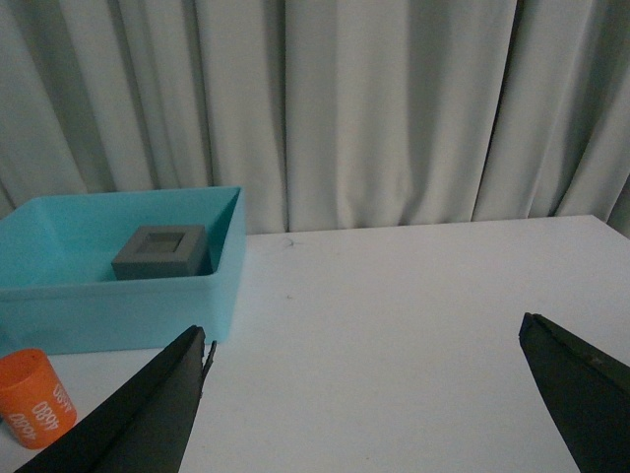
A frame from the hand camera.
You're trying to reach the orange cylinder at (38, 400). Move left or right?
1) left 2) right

1) left

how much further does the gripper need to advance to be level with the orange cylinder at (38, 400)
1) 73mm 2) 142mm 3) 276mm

2) 142mm

